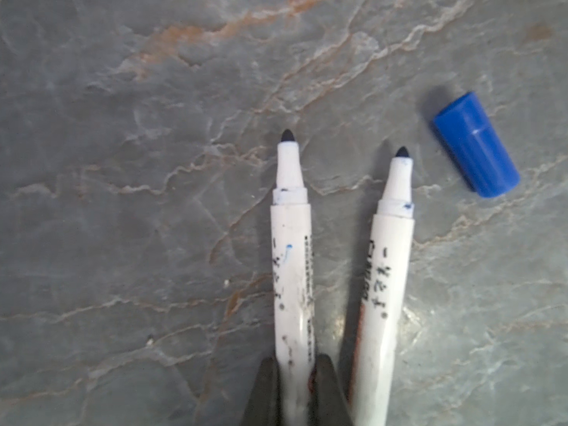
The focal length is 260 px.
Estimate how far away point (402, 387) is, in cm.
10.4
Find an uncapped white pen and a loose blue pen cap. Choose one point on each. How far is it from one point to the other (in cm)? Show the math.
Uncapped white pen: at (290, 255), depth: about 8.4 cm
Loose blue pen cap: at (475, 144), depth: about 8.8 cm
Offset across the image: about 7.2 cm
Depth offset = 8.8 - 8.4 = 0.4 cm
Distance = sqrt(offset across the image^2 + depth offset^2) = sqrt(7.2^2 + 0.4^2) = 7.2 cm
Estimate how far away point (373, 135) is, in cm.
9.6
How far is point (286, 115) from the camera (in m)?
0.093
